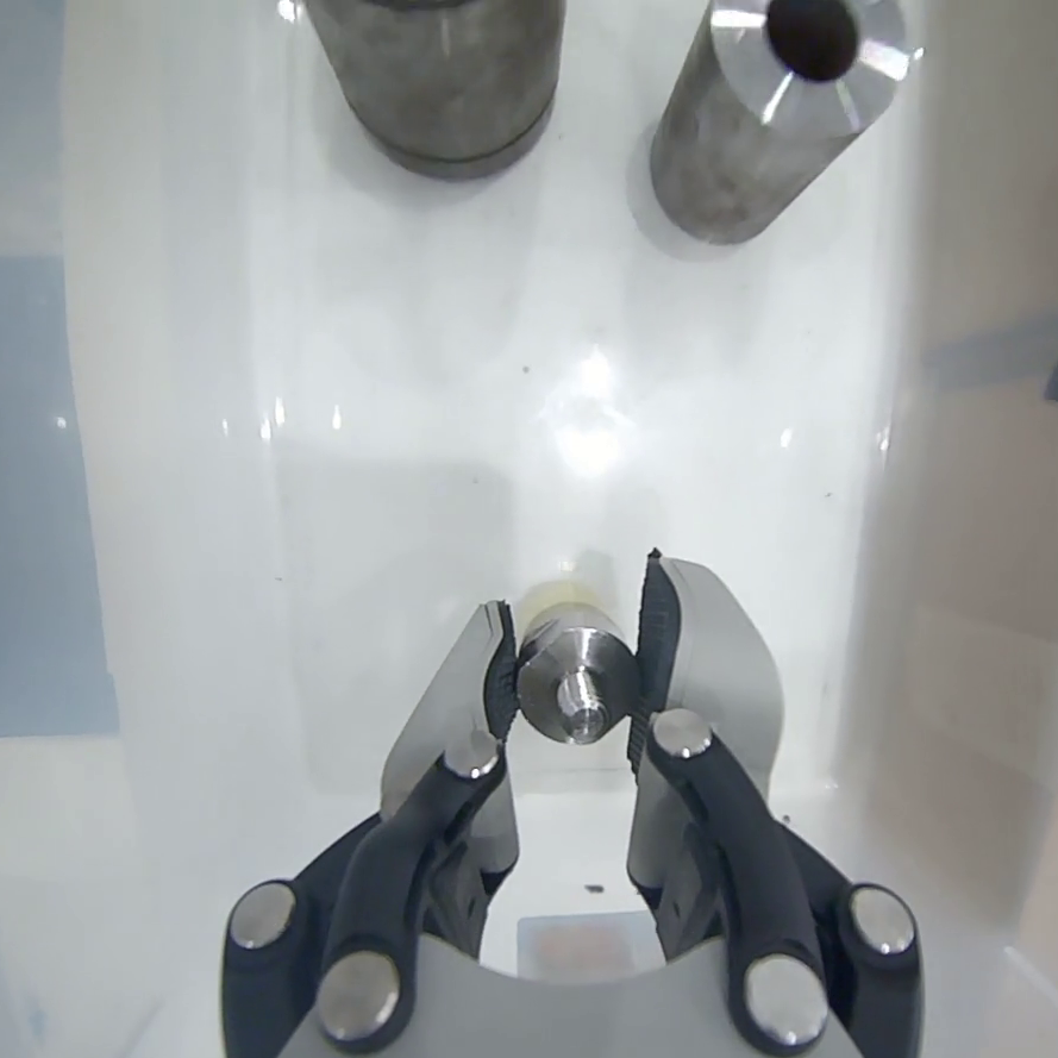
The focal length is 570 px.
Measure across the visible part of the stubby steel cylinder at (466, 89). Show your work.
Real span ≈ 4.5 cm
Edge pixels: (342, 89), (555, 89)
Span in pixels = 555 - 342 = 213 px
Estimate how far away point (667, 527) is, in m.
0.163
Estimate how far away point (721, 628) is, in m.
0.103
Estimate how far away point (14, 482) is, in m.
0.137
